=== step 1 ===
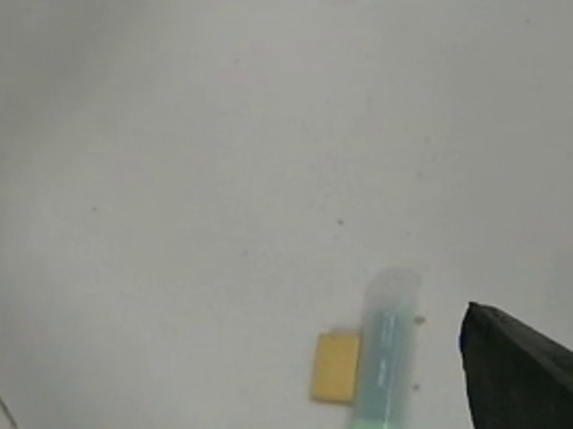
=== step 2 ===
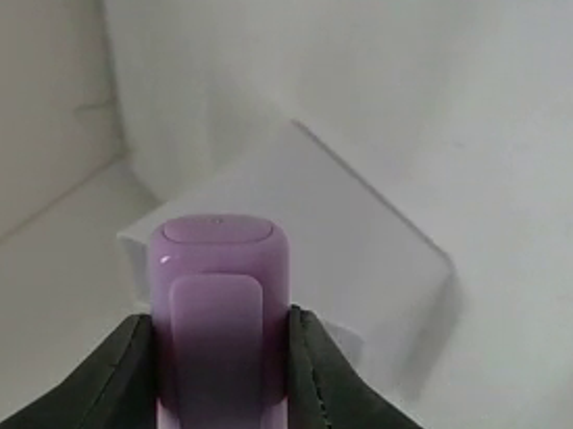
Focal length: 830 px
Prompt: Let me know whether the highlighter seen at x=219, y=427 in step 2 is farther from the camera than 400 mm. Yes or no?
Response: no

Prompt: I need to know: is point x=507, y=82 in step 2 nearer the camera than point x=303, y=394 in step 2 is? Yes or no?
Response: no

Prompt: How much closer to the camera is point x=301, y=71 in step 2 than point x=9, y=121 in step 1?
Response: 88 mm

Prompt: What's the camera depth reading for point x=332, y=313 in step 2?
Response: approximately 450 mm

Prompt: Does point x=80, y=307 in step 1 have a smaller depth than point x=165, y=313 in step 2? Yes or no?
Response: no

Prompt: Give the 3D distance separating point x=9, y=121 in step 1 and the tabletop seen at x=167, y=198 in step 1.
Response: approximately 159 mm

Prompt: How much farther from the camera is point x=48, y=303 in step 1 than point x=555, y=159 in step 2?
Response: 139 mm

